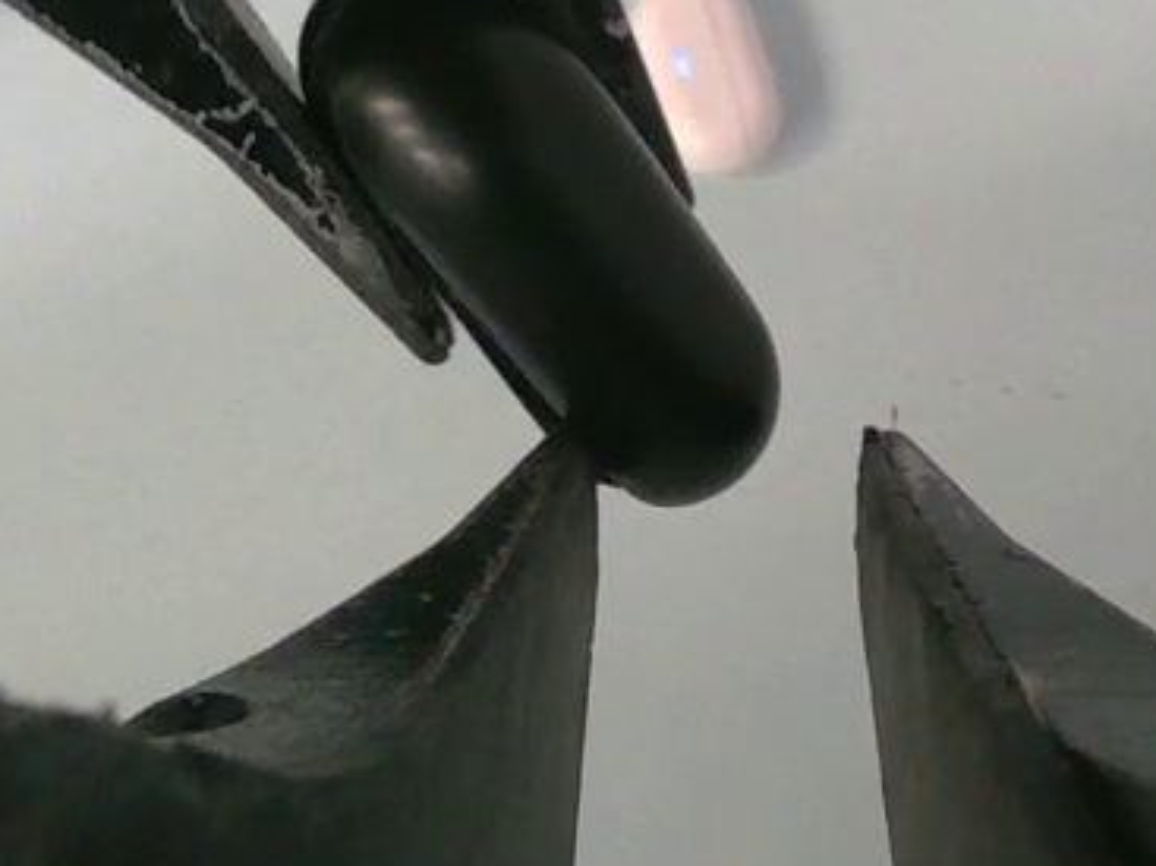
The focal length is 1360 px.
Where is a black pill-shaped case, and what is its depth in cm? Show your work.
Location: (483, 140)
Edge pixels: (452, 294), (644, 141)
Apparent size = sqrt((644 - 452)^2 + (294 - 141)^2) = 246 px
Physical size: about 2.4 cm
Distance from the camera = focal length * physical size / apparent size = 1360 * 2.4 / 246 = 13.3 cm
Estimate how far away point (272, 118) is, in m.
0.126
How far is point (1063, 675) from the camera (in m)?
0.082
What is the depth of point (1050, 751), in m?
0.066
